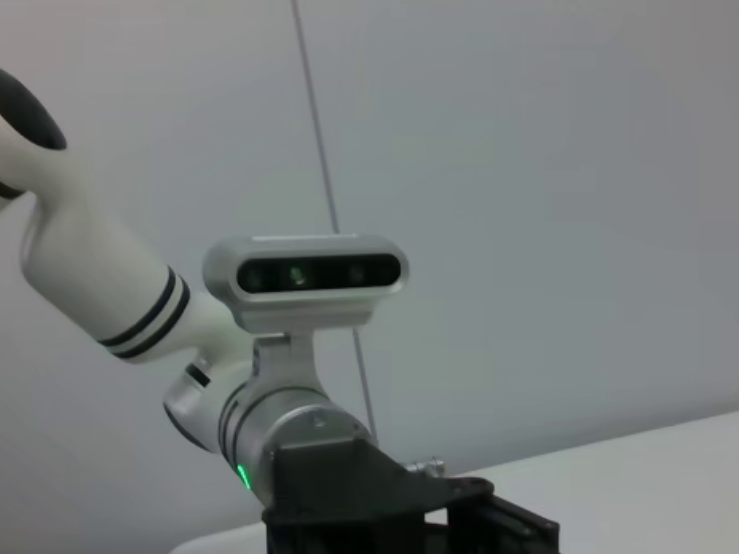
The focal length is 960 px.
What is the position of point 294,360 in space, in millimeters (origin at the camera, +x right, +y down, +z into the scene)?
(-40, 44, 510)

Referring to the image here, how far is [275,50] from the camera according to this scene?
82.5cm

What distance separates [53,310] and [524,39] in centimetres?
46.5

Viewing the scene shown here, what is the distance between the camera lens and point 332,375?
2.875 ft

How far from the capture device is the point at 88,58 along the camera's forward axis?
810 millimetres

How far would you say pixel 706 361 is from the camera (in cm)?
90.9

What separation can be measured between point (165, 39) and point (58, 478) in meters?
0.38

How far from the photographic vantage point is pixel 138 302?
528mm

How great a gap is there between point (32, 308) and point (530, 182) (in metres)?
0.44

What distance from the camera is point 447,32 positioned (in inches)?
33.16

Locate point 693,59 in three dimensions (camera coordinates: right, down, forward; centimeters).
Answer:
(29.1, -19.5, 87.1)

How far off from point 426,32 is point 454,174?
0.407 ft

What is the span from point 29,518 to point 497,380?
0.43 m

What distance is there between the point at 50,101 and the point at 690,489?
0.60 m

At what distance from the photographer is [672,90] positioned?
0.87m

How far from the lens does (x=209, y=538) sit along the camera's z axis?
85.3cm

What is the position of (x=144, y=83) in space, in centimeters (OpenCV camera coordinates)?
(-18.6, -16.0, 81.7)

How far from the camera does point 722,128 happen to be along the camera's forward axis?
882 millimetres
